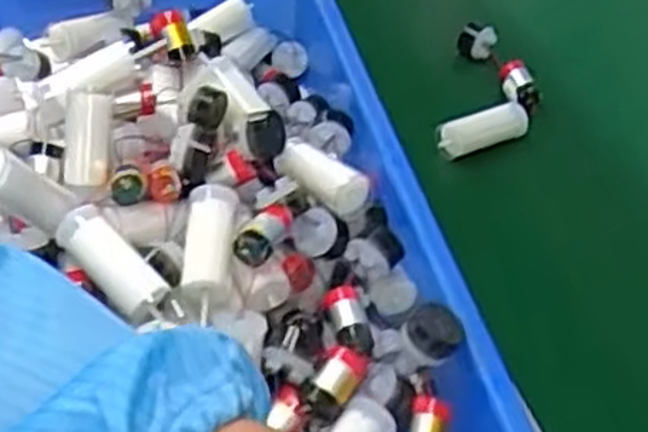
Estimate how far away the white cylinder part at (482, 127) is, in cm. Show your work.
Edge pixels: (437, 145), (528, 114)
Physical size ~ 5.6 cm
Size in pixels = sqrt((528 - 437)**2 + (145 - 114)**2) = 96 px
Focal length ~ 970 px
Distance from the camera = focal length * physical size / size in pixels = 970 * 5.6 / 96 = 56.6 cm
